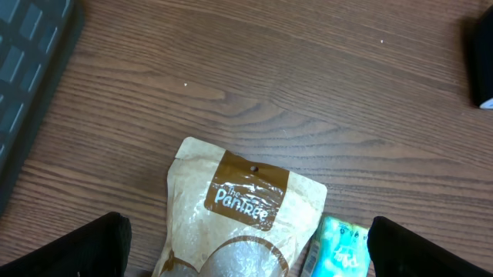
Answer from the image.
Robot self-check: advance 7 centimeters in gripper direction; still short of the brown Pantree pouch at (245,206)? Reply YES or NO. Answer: YES
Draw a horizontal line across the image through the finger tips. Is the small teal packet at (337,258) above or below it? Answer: below
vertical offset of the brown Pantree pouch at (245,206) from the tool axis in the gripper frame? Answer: 8.4 centimeters down
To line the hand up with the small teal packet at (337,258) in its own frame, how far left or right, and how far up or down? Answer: 8.4 centimeters right / 12.8 centimeters down
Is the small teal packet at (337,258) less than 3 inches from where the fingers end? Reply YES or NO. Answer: NO
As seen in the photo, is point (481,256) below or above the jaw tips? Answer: below
